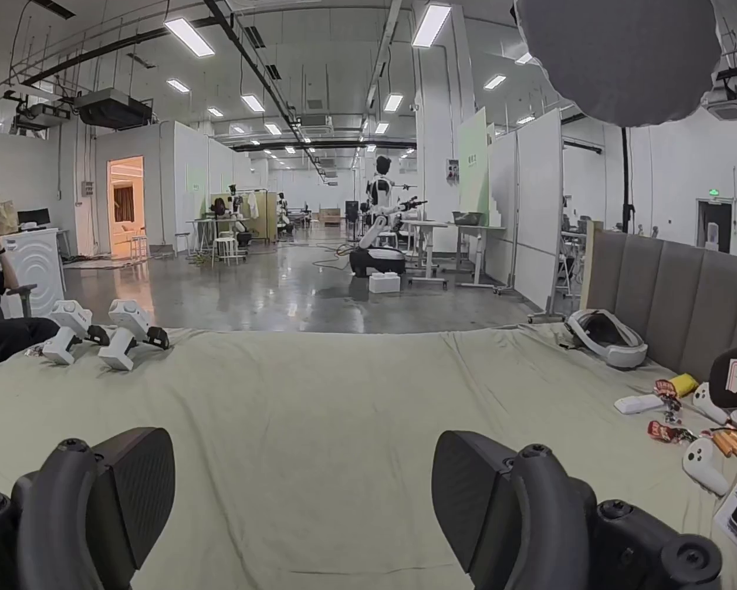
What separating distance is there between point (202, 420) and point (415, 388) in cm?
44.9

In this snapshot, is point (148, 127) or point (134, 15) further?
point (148, 127)

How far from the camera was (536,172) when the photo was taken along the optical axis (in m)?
2.817

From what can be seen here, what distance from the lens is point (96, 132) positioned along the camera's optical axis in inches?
203.82

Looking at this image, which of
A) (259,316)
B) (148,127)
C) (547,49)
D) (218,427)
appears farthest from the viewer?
(148,127)

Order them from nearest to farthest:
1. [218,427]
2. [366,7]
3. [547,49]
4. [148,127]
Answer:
[218,427]
[547,49]
[366,7]
[148,127]

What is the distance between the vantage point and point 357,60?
614.7cm

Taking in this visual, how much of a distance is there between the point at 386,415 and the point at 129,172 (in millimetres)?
7866

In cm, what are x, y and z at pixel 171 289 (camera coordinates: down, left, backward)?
(-5.6, 244.0, -365.4)

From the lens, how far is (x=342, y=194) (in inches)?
280.99

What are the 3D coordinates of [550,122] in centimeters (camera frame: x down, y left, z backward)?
(-142.8, -162.7, -238.1)

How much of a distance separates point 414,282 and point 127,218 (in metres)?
6.291

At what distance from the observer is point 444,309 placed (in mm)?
3088

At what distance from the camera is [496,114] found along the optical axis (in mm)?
6354

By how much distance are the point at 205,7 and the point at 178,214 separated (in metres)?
4.131

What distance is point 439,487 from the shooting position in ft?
0.348

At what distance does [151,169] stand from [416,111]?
5638 mm

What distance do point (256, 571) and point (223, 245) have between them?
5.796 m

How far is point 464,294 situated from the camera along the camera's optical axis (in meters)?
3.623

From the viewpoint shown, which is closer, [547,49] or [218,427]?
[218,427]

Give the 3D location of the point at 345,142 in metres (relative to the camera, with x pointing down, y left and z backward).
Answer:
(-3.435, 0.430, -7.006)

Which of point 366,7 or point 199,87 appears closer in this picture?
point 366,7

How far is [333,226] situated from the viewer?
7.043 m
